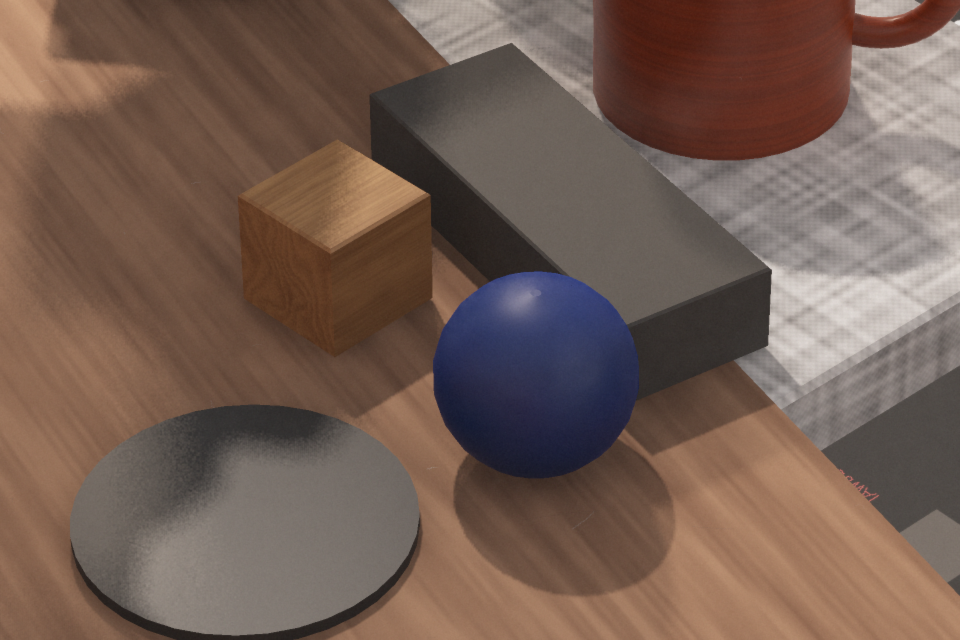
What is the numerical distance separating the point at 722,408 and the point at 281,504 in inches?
5.15

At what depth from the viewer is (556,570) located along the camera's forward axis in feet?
3.321

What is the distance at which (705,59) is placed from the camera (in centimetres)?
113.8

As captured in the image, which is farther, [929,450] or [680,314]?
[929,450]

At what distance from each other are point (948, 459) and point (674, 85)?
1.194 metres

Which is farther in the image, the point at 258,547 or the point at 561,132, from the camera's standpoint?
the point at 561,132

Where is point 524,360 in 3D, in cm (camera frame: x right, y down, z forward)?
(1.2, 1.1, 100.5)

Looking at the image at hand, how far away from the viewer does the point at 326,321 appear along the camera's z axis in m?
1.078

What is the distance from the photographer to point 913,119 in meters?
1.177

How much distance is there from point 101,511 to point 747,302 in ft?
0.634

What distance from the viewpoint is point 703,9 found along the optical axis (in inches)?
44.37

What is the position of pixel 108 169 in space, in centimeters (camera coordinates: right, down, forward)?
(-11.4, -4.6, 115.8)

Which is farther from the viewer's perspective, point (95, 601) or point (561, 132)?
point (561, 132)

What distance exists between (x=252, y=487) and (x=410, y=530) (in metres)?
0.047

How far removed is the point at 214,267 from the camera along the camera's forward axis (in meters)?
1.119

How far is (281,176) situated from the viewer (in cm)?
108.8

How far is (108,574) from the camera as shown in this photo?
1.006m
